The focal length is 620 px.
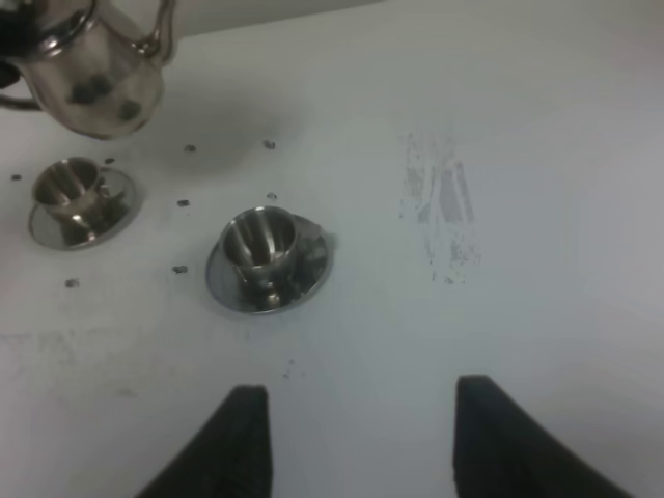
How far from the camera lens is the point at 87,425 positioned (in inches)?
16.30

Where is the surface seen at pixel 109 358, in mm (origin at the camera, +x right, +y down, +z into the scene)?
(-156, 74, 445)

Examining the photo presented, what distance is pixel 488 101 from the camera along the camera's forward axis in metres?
0.555

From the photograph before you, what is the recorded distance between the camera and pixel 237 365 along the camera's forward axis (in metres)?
0.424

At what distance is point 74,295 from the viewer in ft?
1.602

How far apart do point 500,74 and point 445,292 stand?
0.248 m

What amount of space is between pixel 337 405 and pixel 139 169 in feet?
1.003

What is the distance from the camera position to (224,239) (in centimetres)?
44.9

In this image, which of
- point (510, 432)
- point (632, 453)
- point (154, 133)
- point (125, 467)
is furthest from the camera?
point (154, 133)

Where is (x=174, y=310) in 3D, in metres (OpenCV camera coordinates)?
(-0.115, 0.042, 0.462)

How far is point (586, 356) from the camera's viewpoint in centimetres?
38.9

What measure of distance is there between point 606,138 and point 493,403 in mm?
459

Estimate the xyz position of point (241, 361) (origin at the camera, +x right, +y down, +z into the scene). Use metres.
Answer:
(-0.061, 0.074, 0.425)

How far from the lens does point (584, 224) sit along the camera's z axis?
45.2 centimetres

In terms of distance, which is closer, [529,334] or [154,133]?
[529,334]

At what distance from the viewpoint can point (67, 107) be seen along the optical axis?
357 mm

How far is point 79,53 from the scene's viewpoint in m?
0.337

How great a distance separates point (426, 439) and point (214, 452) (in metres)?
0.302

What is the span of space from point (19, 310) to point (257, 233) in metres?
0.198

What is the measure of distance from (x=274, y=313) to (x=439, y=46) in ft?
1.099

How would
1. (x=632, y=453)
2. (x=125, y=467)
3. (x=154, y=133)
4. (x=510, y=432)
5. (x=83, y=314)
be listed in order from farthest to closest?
1. (x=154, y=133)
2. (x=83, y=314)
3. (x=125, y=467)
4. (x=632, y=453)
5. (x=510, y=432)

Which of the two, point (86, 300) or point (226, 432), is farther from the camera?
point (86, 300)

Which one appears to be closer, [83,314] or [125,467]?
[125,467]
